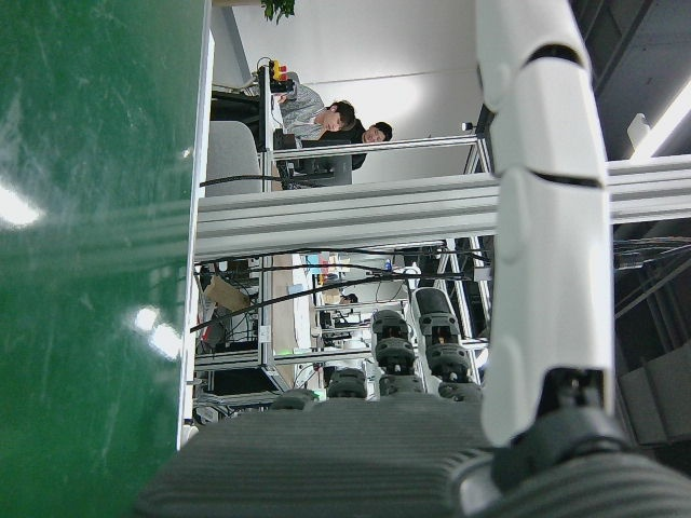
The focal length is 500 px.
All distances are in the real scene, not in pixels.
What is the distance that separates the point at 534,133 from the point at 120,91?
0.228m

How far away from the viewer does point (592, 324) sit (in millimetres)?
65

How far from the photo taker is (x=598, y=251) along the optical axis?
6.8cm

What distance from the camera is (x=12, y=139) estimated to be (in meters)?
0.157

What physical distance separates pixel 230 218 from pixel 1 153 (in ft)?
1.161

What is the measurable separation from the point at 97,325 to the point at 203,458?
151 mm

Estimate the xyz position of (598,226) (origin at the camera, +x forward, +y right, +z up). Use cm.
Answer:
(7.0, 3.5, 0.5)

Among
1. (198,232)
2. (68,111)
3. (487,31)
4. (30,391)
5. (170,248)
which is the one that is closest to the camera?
(487,31)

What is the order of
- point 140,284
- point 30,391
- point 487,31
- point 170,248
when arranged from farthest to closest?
point 170,248 → point 140,284 → point 30,391 → point 487,31

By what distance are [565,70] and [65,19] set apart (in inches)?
7.75

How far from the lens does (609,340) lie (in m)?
0.068

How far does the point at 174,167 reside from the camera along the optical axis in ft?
1.062

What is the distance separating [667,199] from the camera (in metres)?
0.495

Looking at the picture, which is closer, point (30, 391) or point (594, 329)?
point (594, 329)

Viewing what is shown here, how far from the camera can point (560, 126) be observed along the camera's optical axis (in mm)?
75

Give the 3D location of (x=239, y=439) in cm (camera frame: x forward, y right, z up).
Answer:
(7.9, -1.7, -2.8)

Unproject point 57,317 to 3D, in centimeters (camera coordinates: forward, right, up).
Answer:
(17.5, -10.1, -1.9)

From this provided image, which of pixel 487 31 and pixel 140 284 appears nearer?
pixel 487 31

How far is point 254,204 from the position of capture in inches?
20.09

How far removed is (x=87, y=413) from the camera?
0.191 m

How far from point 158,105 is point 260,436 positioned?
27.0 centimetres

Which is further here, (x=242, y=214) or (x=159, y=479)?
(x=242, y=214)
